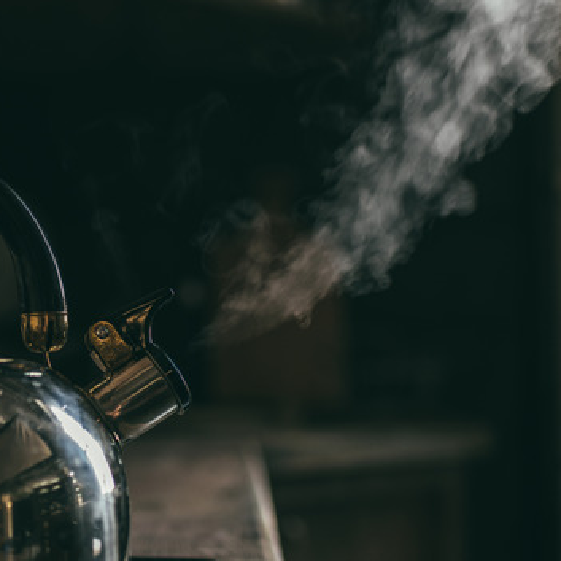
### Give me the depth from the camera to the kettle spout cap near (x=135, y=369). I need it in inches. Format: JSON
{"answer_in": 29.8}

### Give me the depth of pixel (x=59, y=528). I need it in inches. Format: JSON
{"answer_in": 26.3}

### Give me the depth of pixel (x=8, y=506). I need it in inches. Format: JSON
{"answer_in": 25.9}

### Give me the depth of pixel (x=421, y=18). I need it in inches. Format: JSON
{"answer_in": 55.2}

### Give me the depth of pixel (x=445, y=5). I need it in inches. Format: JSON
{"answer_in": 54.1}

